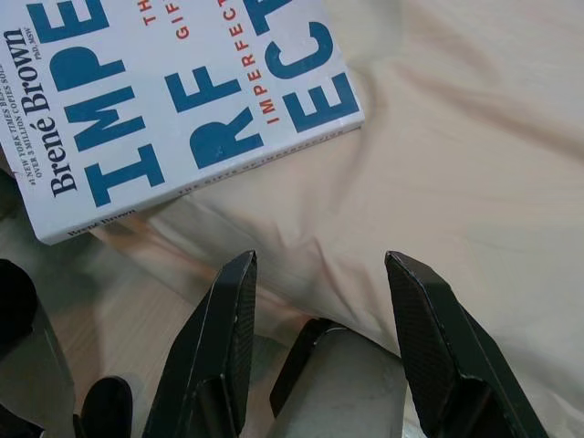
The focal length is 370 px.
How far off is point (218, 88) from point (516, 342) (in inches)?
8.16

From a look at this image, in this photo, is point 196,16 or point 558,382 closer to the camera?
point 558,382

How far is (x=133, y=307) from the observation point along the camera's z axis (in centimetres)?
60.7

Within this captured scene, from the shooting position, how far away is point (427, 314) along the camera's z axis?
82 millimetres

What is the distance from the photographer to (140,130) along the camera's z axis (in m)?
0.214

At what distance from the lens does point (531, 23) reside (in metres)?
0.255

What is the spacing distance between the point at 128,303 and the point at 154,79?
0.487 metres

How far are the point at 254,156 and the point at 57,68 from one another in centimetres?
12.5

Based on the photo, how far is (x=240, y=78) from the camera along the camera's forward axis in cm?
22.1

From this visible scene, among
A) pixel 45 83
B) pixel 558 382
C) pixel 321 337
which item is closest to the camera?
pixel 558 382

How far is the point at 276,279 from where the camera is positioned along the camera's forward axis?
0.762ft

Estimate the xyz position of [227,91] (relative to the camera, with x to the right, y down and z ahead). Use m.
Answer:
(-0.039, -0.074, 0.220)

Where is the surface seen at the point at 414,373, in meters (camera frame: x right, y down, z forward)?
(0.029, 0.038, 0.090)

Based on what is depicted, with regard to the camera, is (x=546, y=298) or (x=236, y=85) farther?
(x=236, y=85)

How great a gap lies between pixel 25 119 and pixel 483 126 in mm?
265

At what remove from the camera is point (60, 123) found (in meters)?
0.210

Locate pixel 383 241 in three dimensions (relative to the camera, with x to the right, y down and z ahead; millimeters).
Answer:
(48, 13, 195)

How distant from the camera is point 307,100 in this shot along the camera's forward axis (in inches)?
8.52

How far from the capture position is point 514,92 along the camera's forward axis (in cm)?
23.0

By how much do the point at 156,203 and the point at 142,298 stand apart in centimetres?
45.8

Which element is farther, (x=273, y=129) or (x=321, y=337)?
(x=321, y=337)

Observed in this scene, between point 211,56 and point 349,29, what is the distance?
3.79 inches

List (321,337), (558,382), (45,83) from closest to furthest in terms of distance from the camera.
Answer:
1. (558,382)
2. (45,83)
3. (321,337)
